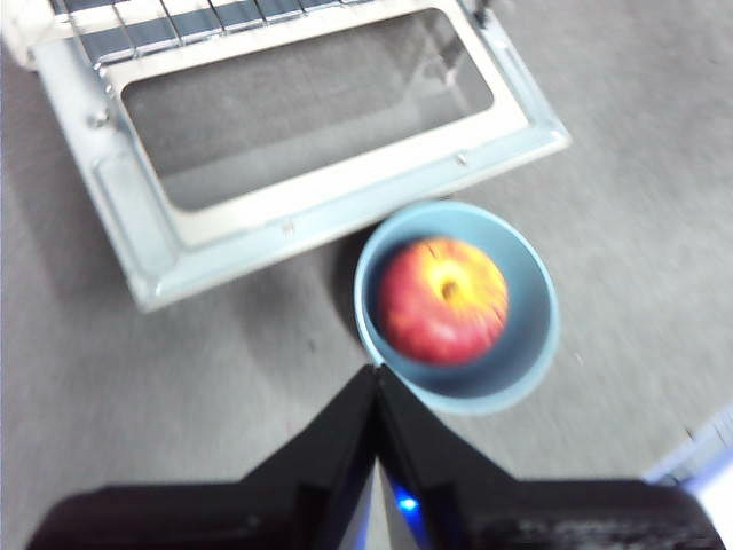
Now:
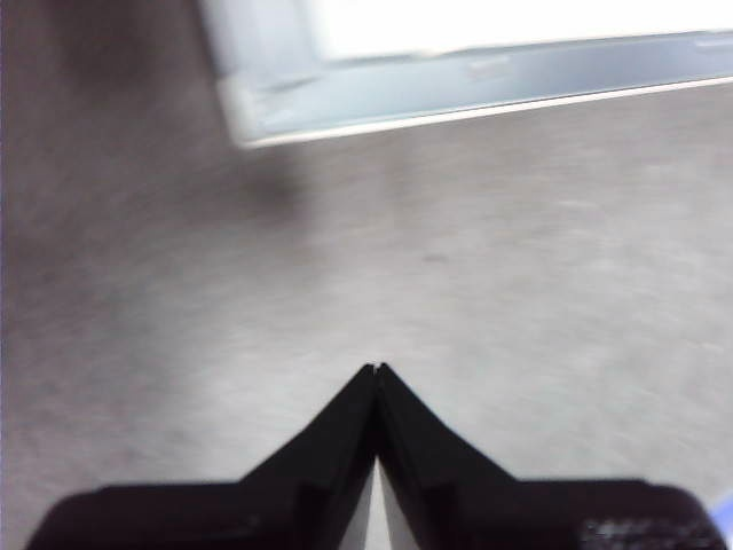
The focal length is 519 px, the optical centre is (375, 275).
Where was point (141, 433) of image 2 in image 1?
hidden
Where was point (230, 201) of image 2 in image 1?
[161, 343]
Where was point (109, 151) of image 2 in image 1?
[86, 334]
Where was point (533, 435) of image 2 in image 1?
hidden
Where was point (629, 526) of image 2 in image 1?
on the gripper
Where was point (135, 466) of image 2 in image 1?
hidden
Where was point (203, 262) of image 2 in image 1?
[150, 384]
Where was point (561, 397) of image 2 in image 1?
hidden
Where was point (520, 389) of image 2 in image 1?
hidden
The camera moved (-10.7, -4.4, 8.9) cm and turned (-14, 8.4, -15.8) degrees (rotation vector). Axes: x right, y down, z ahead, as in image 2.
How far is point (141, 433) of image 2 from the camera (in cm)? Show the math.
In image 1: hidden, so can't triangulate
Depth by eye ≈ 16.9 cm
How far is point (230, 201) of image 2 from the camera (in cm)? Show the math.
In image 1: (161, 343)
Lens distortion: small
With the camera's turn undone = (161, 343) rotated by (14, -8.4, 15.8) degrees = (69, 139)
Shift in x = 69 - 230 = -161 px
Pixels from centre = 69 - 375 = -306 px
Depth = (focal length · move right - pixels from centre · move ahead) / shift = (519 · (-10.7) - (-306) · 8.9) / (-161) = (-5553.3 - (-2723.4)) / (-161) = -2829.9 / (-161) = 17.6 cm
